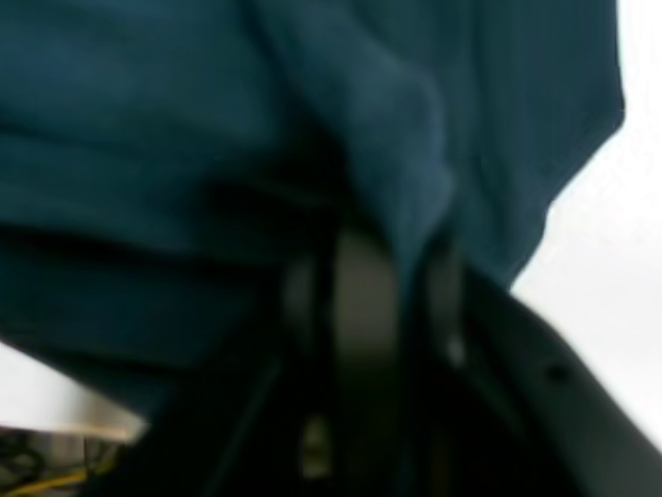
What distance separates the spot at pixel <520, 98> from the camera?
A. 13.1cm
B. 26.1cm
A.
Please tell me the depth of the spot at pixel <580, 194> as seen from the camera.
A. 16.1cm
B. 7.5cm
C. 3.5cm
A.
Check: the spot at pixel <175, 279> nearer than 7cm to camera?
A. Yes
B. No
B.
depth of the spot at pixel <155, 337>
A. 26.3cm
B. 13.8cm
B.
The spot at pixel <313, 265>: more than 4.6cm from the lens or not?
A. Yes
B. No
A.
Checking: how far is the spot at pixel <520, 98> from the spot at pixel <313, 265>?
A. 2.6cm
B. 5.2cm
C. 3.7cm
B.
